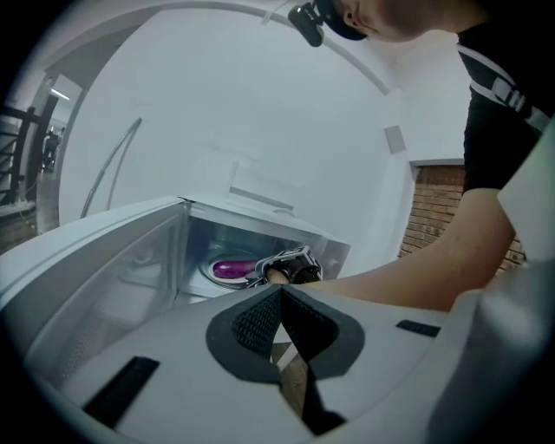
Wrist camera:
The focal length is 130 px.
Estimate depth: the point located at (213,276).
Around 33.8 cm
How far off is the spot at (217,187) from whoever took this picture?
Around 53.4 cm
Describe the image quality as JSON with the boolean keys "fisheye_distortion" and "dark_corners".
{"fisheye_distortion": true, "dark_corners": true}
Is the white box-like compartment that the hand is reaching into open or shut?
Open
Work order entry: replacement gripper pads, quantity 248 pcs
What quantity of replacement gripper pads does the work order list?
248 pcs
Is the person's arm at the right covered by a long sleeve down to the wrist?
No, the forearm is bare.
